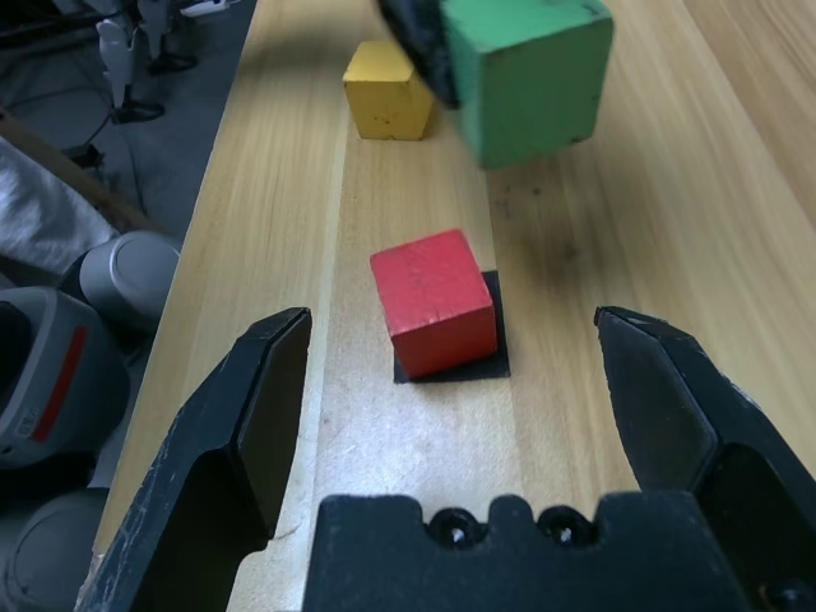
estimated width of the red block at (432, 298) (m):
0.040
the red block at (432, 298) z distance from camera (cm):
18.9
